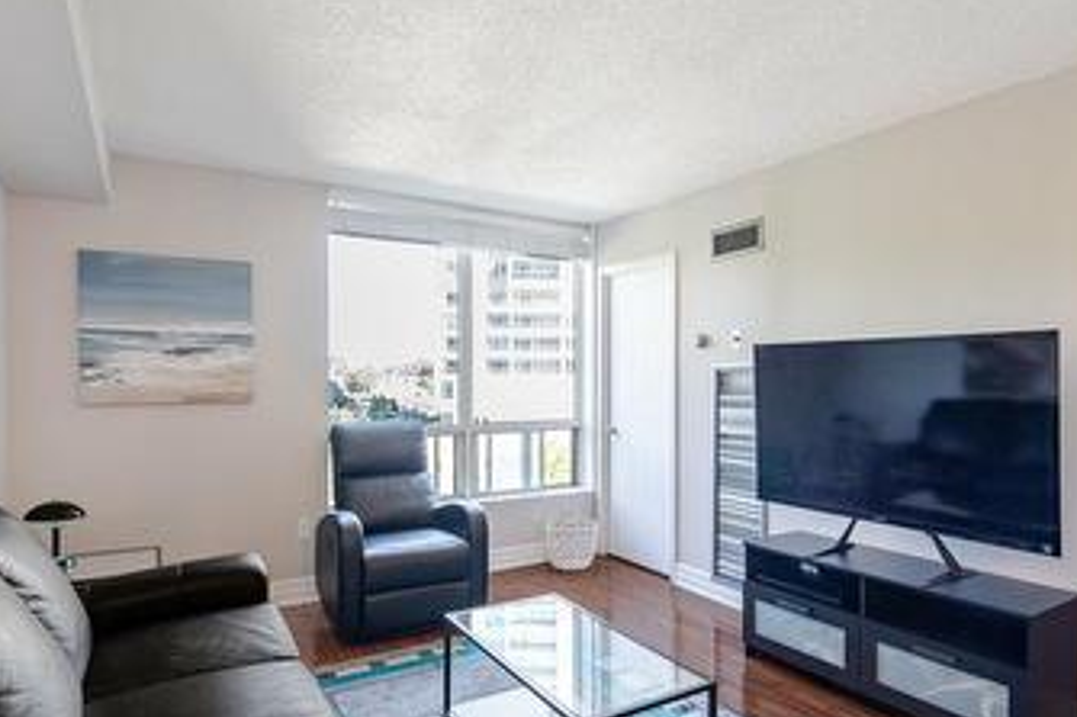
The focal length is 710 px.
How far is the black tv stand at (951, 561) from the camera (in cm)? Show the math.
Opposite edges: (936, 531), (936, 585)
Actual span ≈ 20.5 cm
Span in the image = 585 - 531 = 54 px
Distance from the camera = focal length · actual span / span in the image = 710 · 20.5 / 54 = 269.5 cm
